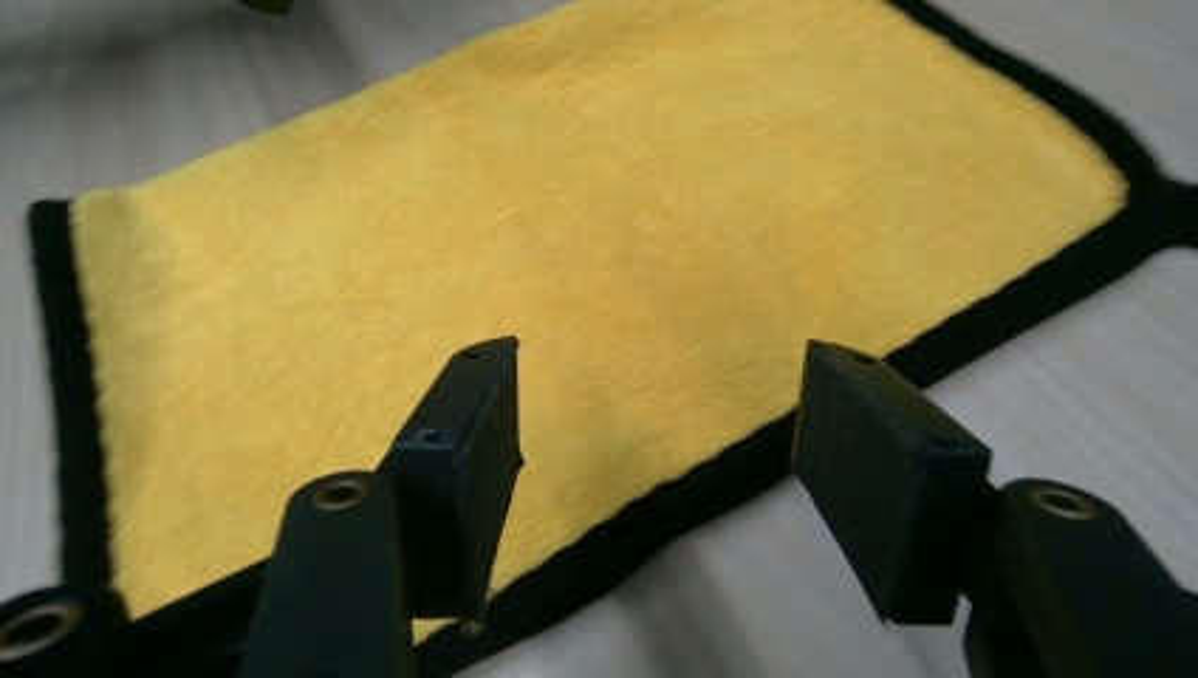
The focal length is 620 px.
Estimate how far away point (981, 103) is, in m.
0.204
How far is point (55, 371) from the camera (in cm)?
18.2
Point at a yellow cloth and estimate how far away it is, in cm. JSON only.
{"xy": [676, 185], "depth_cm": 19.8}
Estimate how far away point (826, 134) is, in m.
0.203
